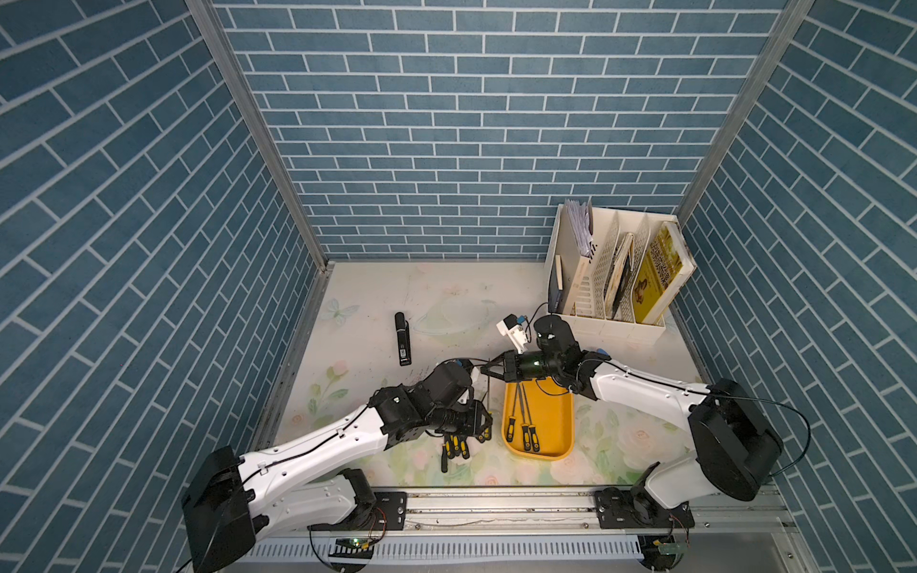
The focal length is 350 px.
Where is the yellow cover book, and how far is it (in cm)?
(669, 267), 90.1 cm
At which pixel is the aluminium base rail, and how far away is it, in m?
(709, 527), 0.734 m
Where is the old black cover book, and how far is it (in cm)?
(616, 292), 103.9 cm
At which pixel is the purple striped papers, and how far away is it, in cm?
(580, 213), 93.6 cm
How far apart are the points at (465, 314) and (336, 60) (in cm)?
72.2
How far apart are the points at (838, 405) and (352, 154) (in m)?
1.212
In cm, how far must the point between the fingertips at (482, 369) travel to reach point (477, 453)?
20.6
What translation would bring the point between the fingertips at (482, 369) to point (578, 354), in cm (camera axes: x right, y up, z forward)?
18.9, 5.5, -11.3
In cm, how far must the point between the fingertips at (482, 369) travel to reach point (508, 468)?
23.9
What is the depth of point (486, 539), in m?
0.721
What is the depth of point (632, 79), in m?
0.825
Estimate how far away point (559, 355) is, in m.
0.671
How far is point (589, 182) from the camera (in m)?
1.040
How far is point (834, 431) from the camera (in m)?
0.655
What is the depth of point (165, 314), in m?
0.633
